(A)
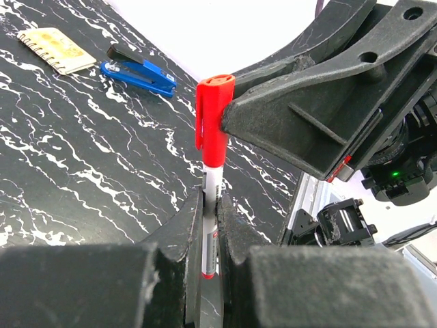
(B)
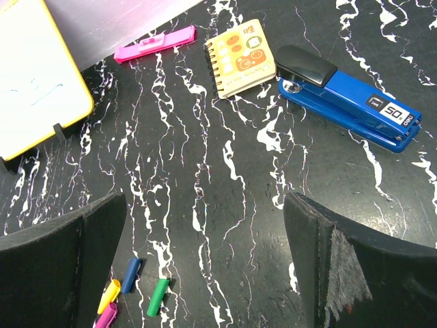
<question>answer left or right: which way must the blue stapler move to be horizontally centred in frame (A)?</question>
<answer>right</answer>
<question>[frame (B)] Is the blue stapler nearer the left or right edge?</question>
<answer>right</answer>
